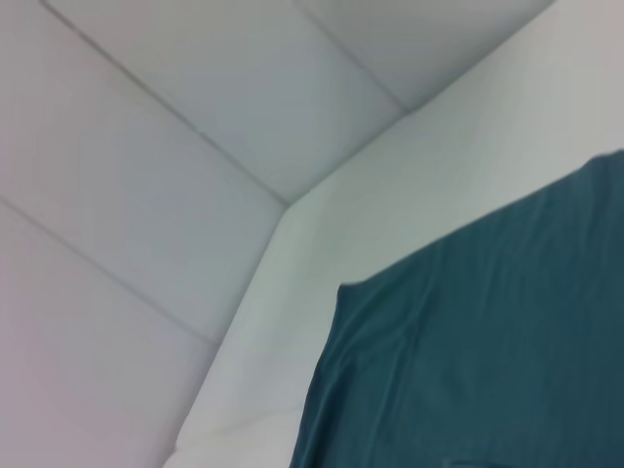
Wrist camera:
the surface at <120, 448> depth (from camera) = 1000 millimeters.
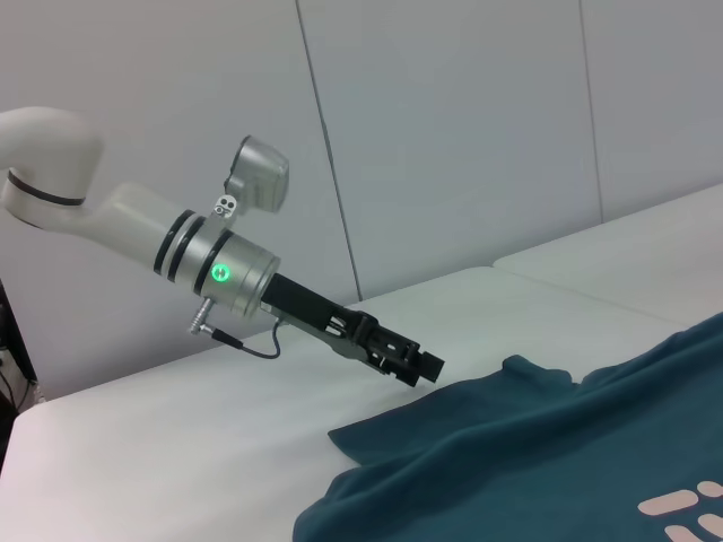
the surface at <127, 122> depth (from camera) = 814 millimeters.
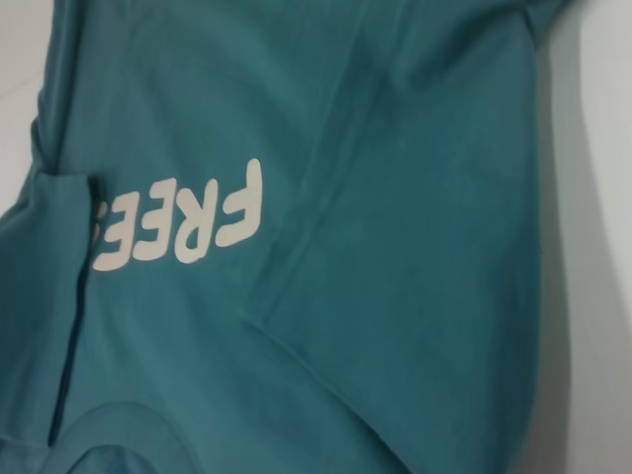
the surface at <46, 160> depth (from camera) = 526 millimeters.
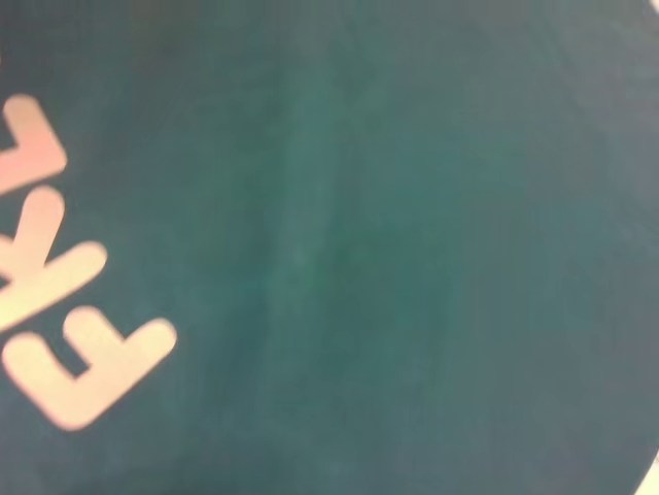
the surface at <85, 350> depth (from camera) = 206 millimeters.
